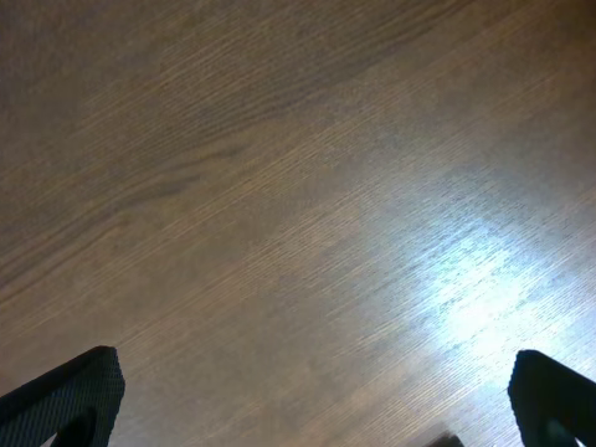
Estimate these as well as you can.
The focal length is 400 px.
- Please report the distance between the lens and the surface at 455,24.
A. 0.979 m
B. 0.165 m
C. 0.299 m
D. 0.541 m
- C
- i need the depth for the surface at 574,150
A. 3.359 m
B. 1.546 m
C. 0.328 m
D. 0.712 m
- C
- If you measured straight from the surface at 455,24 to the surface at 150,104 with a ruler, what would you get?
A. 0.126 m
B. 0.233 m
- B
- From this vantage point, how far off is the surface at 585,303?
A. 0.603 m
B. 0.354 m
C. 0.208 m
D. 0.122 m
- B
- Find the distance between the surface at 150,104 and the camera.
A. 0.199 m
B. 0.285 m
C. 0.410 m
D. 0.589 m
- B
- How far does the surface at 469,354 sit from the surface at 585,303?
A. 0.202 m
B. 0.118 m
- B
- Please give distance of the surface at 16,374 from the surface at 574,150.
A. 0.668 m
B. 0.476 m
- B
